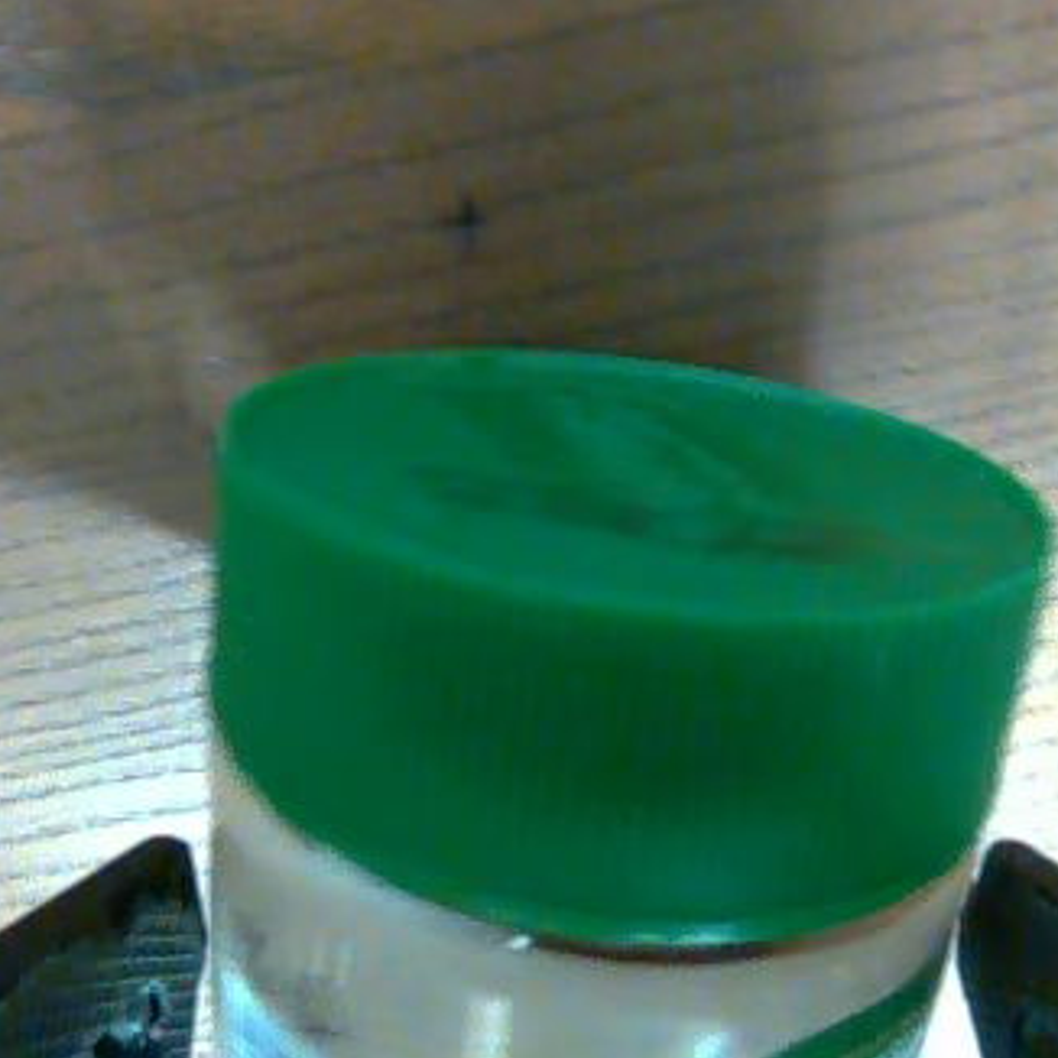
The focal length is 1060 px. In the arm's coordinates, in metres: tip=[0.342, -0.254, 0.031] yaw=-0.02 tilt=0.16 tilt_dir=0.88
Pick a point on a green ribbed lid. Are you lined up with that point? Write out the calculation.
Green ribbed lid: at (676, 770)
Going straight down, the gripper lands at: (562, 900)
Gap right in the image ≈ 0.006 m
Gap up in the image ≈ 0.024 m
Image right, in the arm's axes = (cos(yaw), sin(yaw)) = (cos(-0.02), sin(-0.02)) = (1.000, -0.020)
Image up, in the arm's axes = (-sin(yaw), cos(yaw)) = (0.020, 1.000)
Move = gap right · image right + gap up · image up = 0.006 · (1.000, -0.020) + 0.024 · (0.020, 1.000) = (0.006, 0.024) m
Target = tip + move = (0.342, -0.254) + (0.006, 0.024) = (0.348, -0.230) m
Distance to move = √(0.006² + 0.024²) = 0.025 m
Lined up (within 0.02 m)? 0.025 ≥ 0.02, so no
